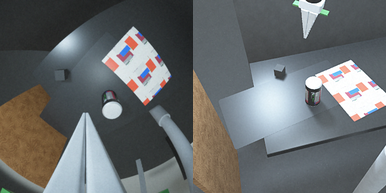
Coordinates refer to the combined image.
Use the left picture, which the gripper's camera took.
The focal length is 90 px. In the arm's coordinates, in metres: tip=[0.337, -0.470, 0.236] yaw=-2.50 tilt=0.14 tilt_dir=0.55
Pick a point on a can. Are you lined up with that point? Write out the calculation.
Can: at (111, 105)
Spot straight below the gripper: (94, 79)
Offset right in the image ~ 0.059 m
Offset up in the image ~ -0.053 m
Image right, in the arm's axes = (cos(yaw), sin(yaw)) = (cos(-2.50), sin(-2.50)) = (-0.801, -0.598)
Image up, in the arm's axes = (-sin(yaw), cos(yaw)) = (0.598, -0.801)
Move = offset right * image right + offset up * image up = 0.059 * (-0.801, -0.598) + (-0.053) * (0.598, -0.801) = (-0.079, 0.007) m
New position = tip + move = (0.337, -0.470) + (-0.079, 0.007) = (0.258, -0.463) m
Length of the move = sqrt((-0.079)**2 + 0.007**2) = 0.079 m
Lined up (within 0.02 m)? 0.079 >= 0.02, so no
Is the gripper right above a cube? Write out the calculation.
Cube: at (61, 74)
Spot straight below the gripper: (94, 79)
Offset right in the image ~ -0.126 m
Offset up in the image ~ 0.025 m
Image right, in the arm's axes = (cos(yaw), sin(yaw)) = (cos(-2.50), sin(-2.50)) = (-0.801, -0.598)
Image up, in the arm's axes = (-sin(yaw), cos(yaw)) = (0.598, -0.801)
Move = offset right * image right + offset up * image up = -0.126 * (-0.801, -0.598) + 0.025 * (0.598, -0.801) = (0.116, 0.055) m
New position = tip + move = (0.337, -0.470) + (0.116, 0.055) = (0.453, -0.415) m
Length of the move = sqrt(0.116**2 + 0.055**2) = 0.128 m
Lined up (within 0.02 m)? 0.128 >= 0.02, so no
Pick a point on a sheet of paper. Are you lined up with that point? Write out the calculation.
Sheet of paper: at (138, 65)
Spot straight below the gripper: (94, 79)
Offset right in the image ~ 0.185 m
Offset up in the image ~ 0.069 m
Image right, in the arm's axes = (cos(yaw), sin(yaw)) = (cos(-2.50), sin(-2.50)) = (-0.801, -0.598)
Image up, in the arm's axes = (-sin(yaw), cos(yaw)) = (0.598, -0.801)
Move = offset right * image right + offset up * image up = 0.185 * (-0.801, -0.598) + 0.069 * (0.598, -0.801) = (-0.107, -0.166) m
New position = tip + move = (0.337, -0.470) + (-0.107, -0.166) = (0.230, -0.636) m
Length of the move = sqrt((-0.107)**2 + (-0.166)**2) = 0.197 m
Lined up (within 0.02 m)? 0.197 >= 0.02, so no
